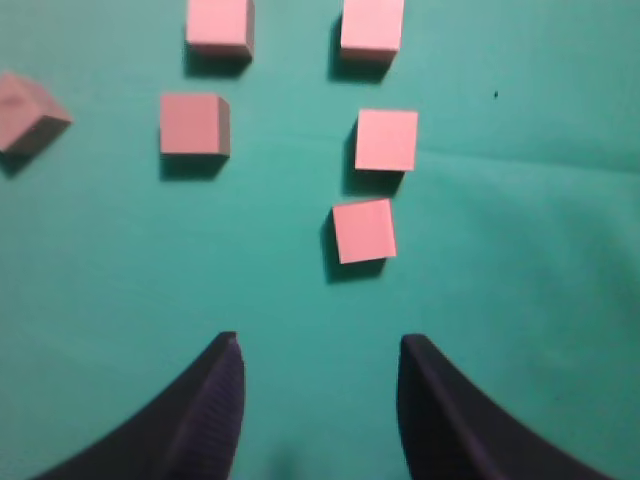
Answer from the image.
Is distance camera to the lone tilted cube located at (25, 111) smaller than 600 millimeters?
yes
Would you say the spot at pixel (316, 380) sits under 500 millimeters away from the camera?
yes
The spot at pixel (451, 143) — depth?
The spot at pixel (451, 143) has a depth from the camera of 275 millimeters.
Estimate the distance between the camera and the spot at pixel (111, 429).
Along the camera's viewing axis, the spot at pixel (111, 429) is 286 millimeters out.
